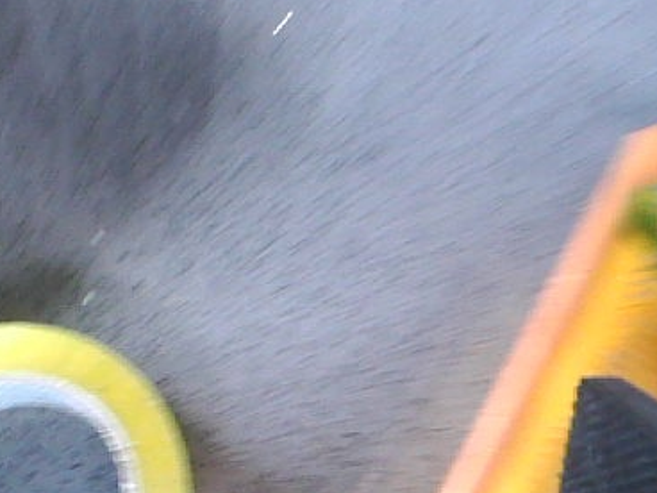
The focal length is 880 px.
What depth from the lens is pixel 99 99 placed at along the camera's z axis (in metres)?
0.336

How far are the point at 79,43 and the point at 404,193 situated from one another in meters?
0.141

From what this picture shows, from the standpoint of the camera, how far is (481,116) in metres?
0.366

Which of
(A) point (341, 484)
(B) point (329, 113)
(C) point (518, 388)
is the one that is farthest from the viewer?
(B) point (329, 113)

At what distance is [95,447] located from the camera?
0.970 feet

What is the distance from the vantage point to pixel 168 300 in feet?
1.058

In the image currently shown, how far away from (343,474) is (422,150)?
13.0cm

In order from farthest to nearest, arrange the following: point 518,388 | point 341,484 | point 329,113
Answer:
point 329,113 → point 341,484 → point 518,388

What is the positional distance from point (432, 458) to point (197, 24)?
0.192 metres

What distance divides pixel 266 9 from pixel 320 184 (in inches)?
3.07

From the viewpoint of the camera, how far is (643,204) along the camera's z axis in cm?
28.1

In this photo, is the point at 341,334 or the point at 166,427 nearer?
the point at 166,427

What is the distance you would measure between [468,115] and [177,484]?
0.188m

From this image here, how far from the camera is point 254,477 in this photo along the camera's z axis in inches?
12.27

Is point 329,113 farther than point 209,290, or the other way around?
point 329,113

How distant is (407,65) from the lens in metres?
0.366

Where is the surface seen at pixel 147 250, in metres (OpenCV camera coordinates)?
(-0.068, 0.002, 0.327)

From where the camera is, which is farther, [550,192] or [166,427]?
[550,192]

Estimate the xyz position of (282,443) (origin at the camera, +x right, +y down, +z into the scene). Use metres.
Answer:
(-0.016, 0.070, 0.316)

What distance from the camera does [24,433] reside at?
0.956 feet

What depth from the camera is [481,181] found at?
1.176ft

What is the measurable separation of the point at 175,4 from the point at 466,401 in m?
0.193

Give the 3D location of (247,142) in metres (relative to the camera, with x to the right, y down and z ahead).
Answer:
(-0.032, -0.041, 0.345)
